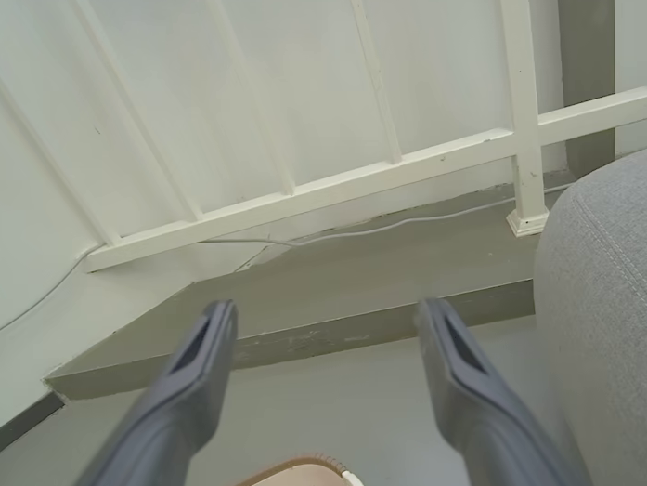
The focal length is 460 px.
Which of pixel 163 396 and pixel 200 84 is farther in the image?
pixel 200 84

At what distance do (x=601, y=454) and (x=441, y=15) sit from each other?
810mm

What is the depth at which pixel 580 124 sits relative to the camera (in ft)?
2.370

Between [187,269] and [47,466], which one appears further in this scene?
[187,269]

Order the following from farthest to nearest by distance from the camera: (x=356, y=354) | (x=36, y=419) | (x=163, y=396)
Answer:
(x=36, y=419), (x=356, y=354), (x=163, y=396)

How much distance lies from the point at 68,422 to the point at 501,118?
1.107 m

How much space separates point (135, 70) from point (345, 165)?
0.486m

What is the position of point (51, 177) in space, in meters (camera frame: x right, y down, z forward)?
(-0.522, -0.127, 0.862)

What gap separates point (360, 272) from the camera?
34.75 inches

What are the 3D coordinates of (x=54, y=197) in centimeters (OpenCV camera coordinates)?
(-52.3, -8.8, 87.0)

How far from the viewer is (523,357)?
2.214ft

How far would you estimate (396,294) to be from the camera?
788 millimetres

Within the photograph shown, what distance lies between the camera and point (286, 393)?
768 mm

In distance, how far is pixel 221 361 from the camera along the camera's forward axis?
0.299ft

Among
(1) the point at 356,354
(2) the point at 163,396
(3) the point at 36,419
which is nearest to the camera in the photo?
(2) the point at 163,396

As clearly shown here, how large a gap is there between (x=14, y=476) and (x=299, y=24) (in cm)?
104.2

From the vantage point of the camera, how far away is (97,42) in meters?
0.711

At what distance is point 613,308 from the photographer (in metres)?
0.327

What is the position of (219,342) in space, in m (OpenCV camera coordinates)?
(-0.021, 0.021, 0.092)

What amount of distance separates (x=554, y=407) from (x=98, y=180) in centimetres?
89.3

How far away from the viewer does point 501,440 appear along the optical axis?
0.229 ft

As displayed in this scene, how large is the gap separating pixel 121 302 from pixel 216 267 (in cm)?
23.3

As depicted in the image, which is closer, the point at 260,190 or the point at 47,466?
the point at 47,466
